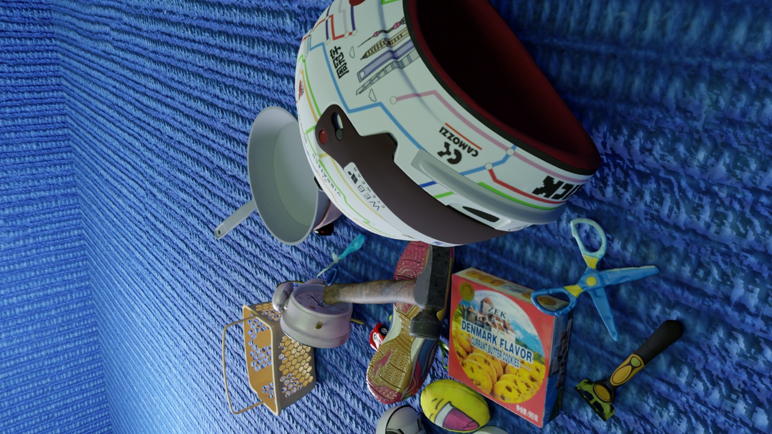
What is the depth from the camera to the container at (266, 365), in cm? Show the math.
Opposite edges: (270, 302), (270, 410)
Real size across the view ≈ 20.1 cm
Apparent size = 410 - 302 = 108 px
Focal length ≈ 550 px
Distance from the camera = focal length * real size / apparent size = 550 * 20.1 / 108 = 102.4 cm
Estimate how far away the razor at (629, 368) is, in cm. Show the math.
Opposite edges: (589, 405), (681, 322)
Real size across the view ≈ 12.2 cm
Apparent size = sqrt((681 - 589)^2 + (405 - 322)^2) = 124 px
Distance from the camera = focal length * real size / apparent size = 550 * 12.2 / 124 = 54.1 cm
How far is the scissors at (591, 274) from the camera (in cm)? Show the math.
Opposite edges: (597, 223), (546, 314)
Real size across the view ≈ 10.4 cm
Apparent size = sqrt((597 - 546)^2 + (314 - 223)^2) = 104 px
Distance from the camera = focal length * real size / apparent size = 550 * 10.4 / 104 = 55.0 cm
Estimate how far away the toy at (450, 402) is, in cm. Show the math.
Opposite edges: (420, 404), (488, 405)
Real size across the view ≈ 8.9 cm
Apparent size = sqrt((488 - 420)^2 + (405 - 404)^2) = 68 px
Distance from the camera = focal length * real size / apparent size = 550 * 8.9 / 68 = 72.0 cm
